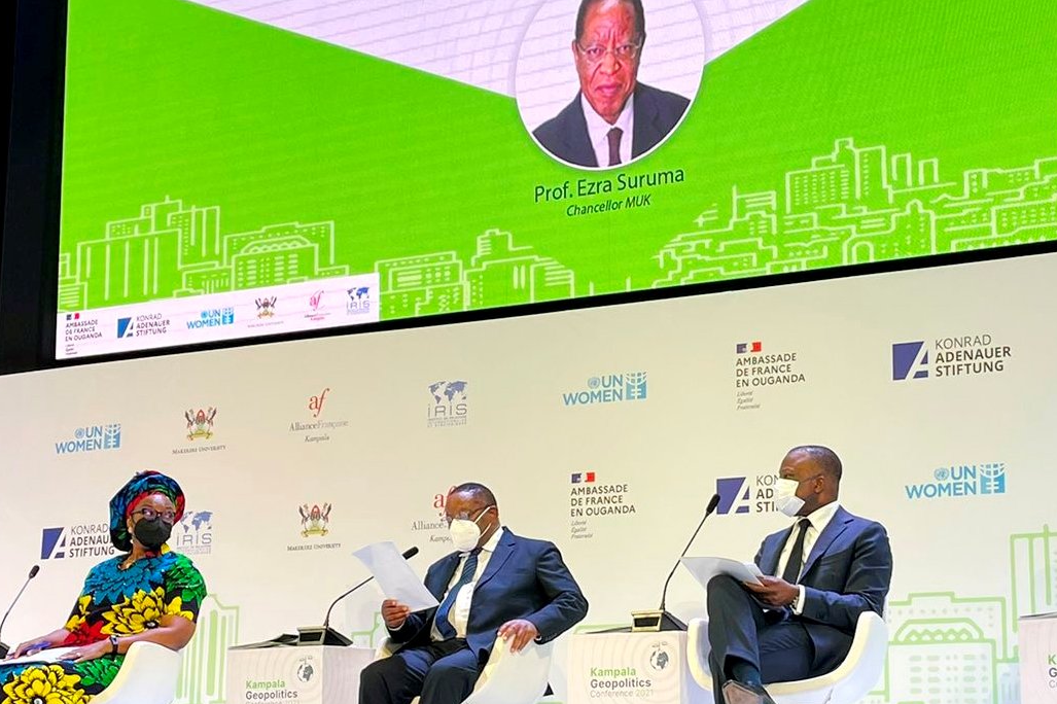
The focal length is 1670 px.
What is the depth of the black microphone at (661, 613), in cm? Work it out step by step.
Edges: (713, 493), (675, 630)
True size parallel to the image plane ≈ 39.2 cm
Size in the image = sqrt((713 - 675)^2 + (630 - 493)^2) = 142 px
Distance from the camera = focal length * true size / size in the image = 1670 * 39.2 / 142 = 461.0 cm
